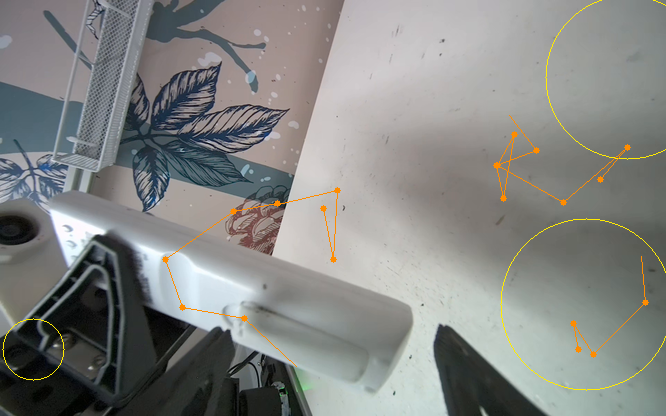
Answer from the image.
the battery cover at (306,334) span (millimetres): 69
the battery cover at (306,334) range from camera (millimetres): 101
